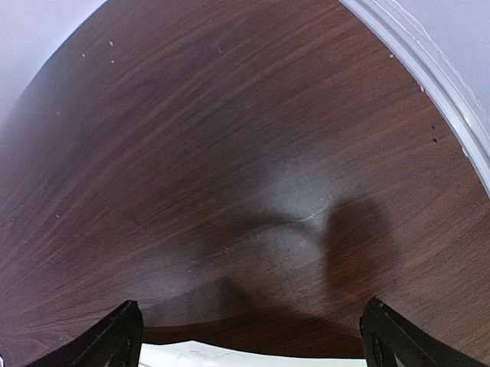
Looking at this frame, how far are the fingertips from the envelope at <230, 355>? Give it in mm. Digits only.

91

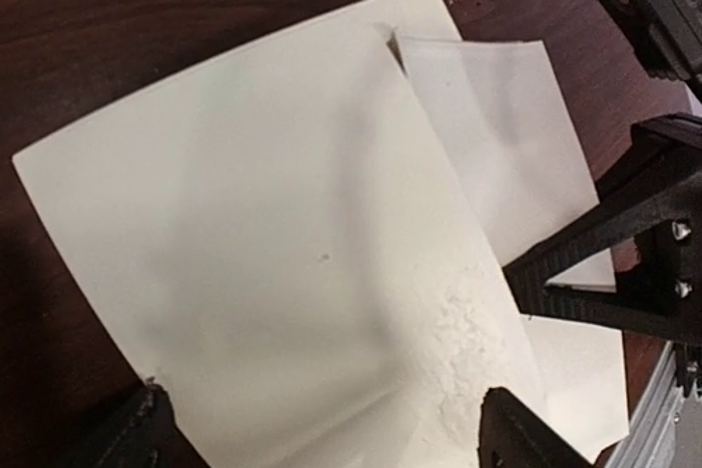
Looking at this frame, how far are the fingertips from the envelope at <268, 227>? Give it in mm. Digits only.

44

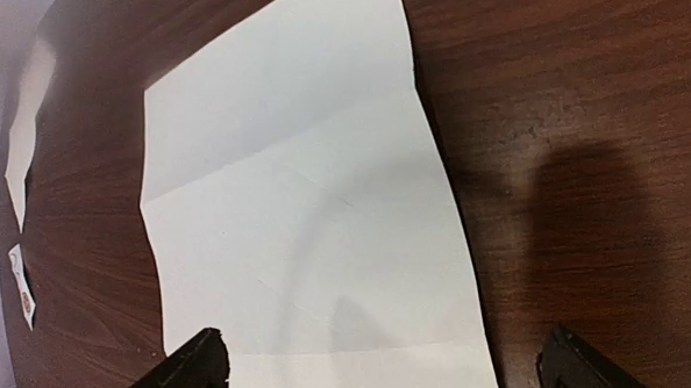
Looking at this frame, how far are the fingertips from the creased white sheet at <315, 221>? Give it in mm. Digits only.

77

